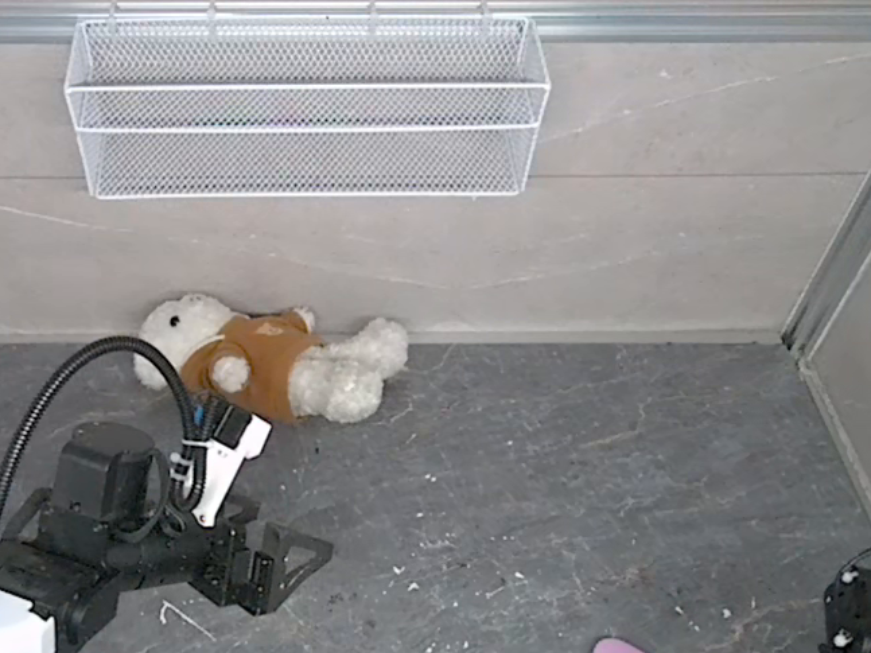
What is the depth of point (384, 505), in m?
1.079
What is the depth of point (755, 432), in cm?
115.2
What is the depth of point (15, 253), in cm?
115.4
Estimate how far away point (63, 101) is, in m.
0.869
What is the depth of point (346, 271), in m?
1.195
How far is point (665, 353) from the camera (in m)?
1.229
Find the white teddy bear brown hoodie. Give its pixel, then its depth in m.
(275, 364), 1.083 m
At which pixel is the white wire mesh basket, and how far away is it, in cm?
(174, 120), 102.5 cm
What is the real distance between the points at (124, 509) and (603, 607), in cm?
56.0
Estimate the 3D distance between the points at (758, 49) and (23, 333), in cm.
89.8
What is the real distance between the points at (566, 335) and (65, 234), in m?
0.635
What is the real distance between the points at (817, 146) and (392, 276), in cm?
48.2
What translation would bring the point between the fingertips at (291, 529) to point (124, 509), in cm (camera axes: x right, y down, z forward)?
-11.3, -2.9, -14.8
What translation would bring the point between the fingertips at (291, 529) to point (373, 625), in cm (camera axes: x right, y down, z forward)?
8.2, 11.4, 16.9
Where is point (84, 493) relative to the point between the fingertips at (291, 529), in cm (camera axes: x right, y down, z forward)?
-13.6, -4.2, -16.9
